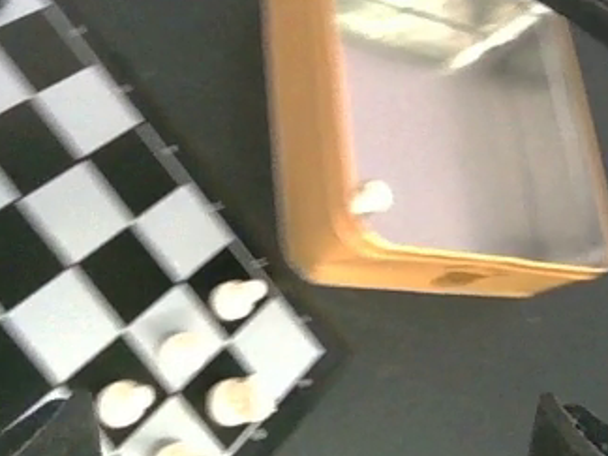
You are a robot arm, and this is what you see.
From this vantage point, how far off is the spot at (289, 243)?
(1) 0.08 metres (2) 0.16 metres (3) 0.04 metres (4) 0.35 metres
(4)

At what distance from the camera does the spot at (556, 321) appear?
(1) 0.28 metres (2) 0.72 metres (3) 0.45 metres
(3)

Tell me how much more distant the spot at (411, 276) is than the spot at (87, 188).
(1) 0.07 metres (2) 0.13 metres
(1)

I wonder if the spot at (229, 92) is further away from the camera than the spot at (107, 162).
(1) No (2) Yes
(2)

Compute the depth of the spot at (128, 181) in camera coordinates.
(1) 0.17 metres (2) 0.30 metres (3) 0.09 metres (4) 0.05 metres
(2)

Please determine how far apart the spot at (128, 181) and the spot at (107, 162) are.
0.01 metres

